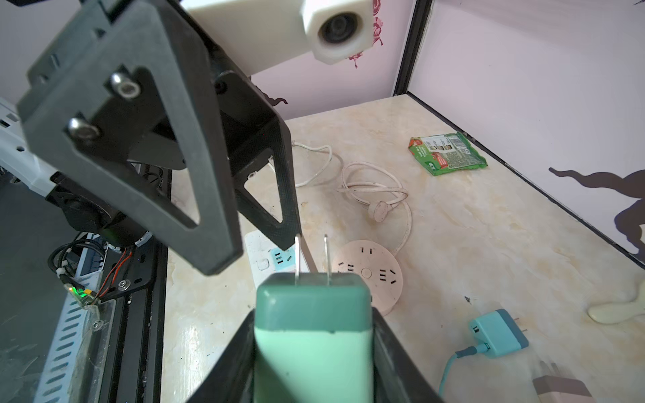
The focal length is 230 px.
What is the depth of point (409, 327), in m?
0.304
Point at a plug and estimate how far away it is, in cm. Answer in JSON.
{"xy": [496, 330], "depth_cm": 27.8}
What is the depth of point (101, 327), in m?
0.302
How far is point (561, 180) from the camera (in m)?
0.458
